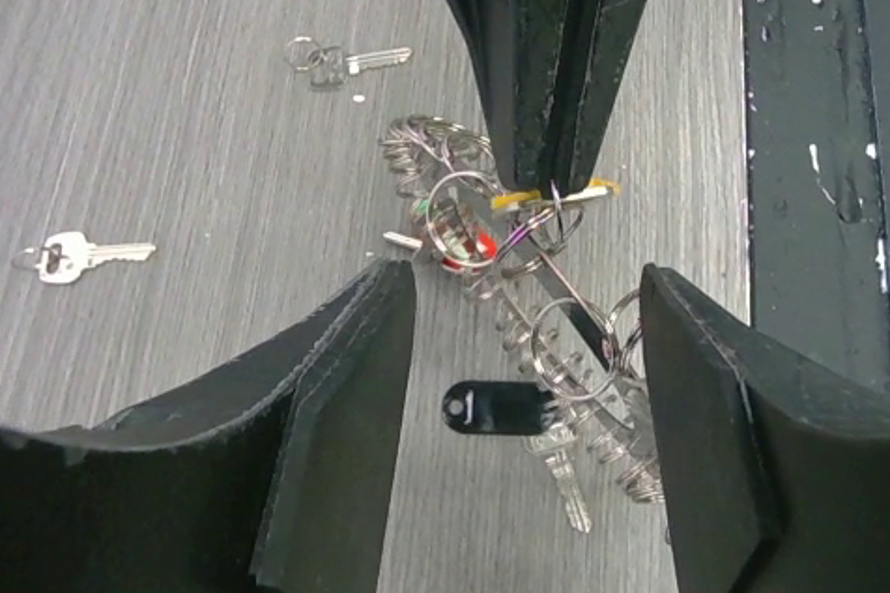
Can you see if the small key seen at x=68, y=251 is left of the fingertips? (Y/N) Y
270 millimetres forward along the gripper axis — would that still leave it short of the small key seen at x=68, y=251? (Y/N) N
